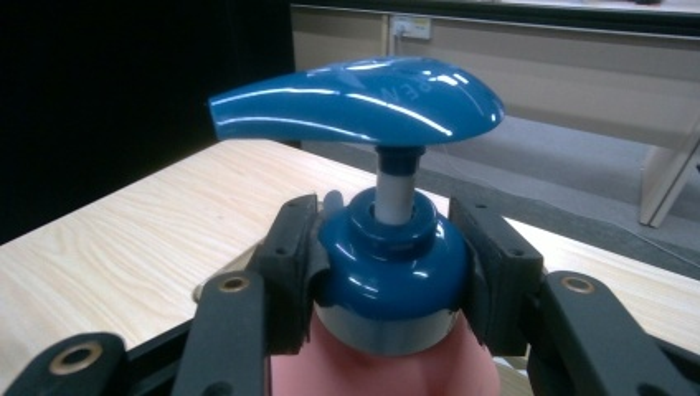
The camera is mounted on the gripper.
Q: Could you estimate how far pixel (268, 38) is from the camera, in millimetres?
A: About 1385 millimetres
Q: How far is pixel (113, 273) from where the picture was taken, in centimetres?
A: About 40.6 centimetres
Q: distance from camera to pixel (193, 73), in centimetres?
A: About 127.7 centimetres
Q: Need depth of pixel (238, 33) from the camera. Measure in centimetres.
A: About 137.8 centimetres
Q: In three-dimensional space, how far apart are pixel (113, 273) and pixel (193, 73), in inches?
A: About 41.7 inches
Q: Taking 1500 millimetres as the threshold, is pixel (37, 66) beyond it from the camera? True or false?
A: False
